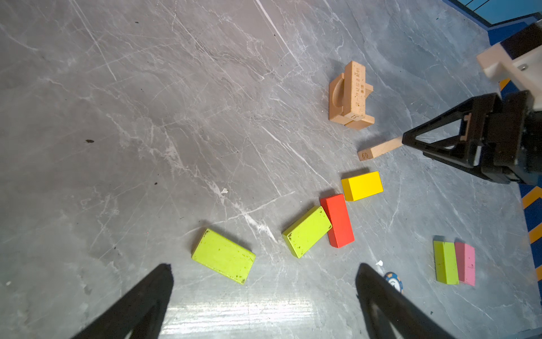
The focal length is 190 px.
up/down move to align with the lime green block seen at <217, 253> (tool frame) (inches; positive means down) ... +3
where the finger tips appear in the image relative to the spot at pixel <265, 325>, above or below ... above
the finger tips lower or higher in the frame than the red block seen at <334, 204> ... lower
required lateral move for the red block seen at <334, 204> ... right
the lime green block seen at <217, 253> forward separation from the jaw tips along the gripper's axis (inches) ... 3
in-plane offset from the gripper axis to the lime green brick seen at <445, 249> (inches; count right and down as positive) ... (+12, +7)
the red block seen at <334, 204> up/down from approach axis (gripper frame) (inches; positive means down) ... +3
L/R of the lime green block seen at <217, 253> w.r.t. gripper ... left
